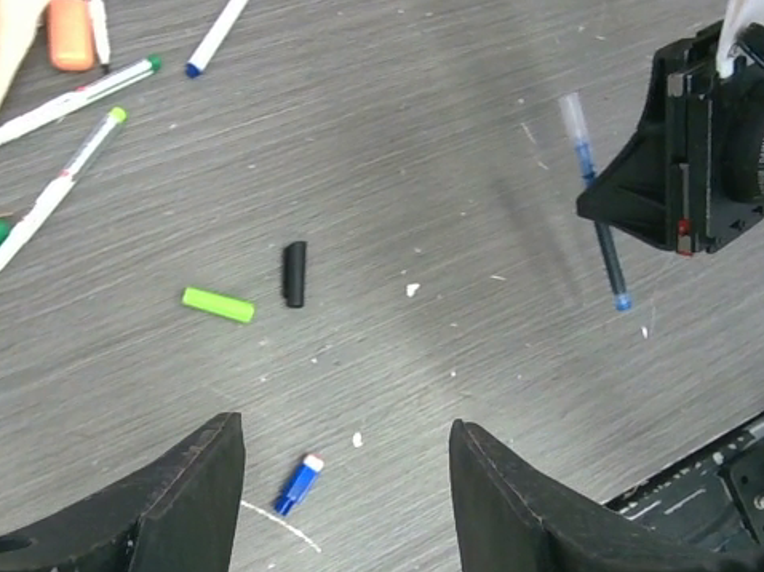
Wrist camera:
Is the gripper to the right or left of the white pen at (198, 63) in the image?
right

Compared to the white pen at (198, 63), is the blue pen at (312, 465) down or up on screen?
down

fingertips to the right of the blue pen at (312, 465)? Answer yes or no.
Yes.

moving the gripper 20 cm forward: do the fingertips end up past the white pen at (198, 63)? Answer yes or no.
No.

